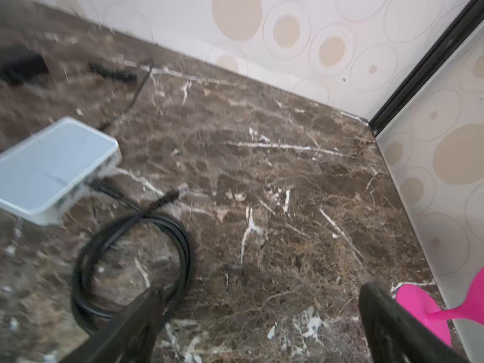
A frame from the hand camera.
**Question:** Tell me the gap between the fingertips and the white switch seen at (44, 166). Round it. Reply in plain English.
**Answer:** The separation between the fingertips and the white switch seen at (44, 166) measures 25cm.

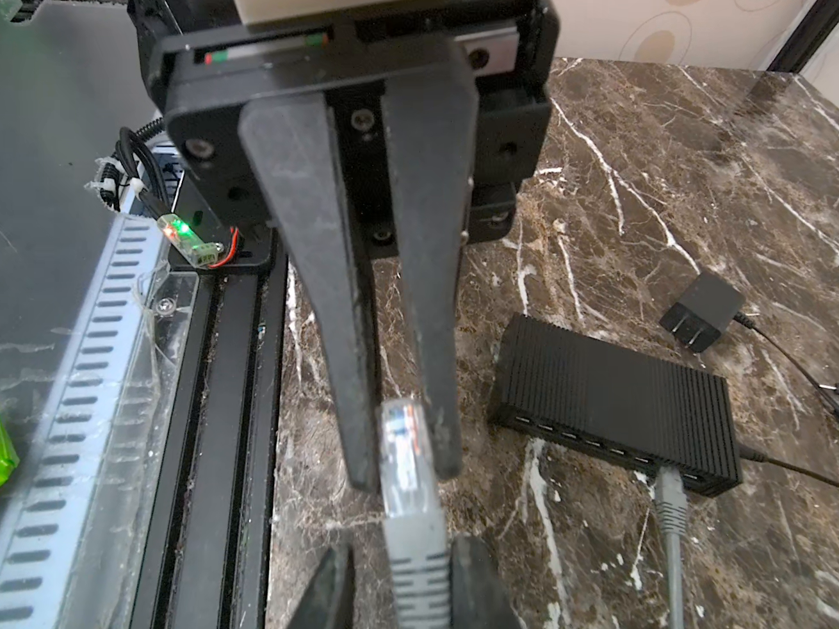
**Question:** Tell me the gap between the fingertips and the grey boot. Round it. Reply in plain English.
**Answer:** The separation between the fingertips and the grey boot measures 1cm.

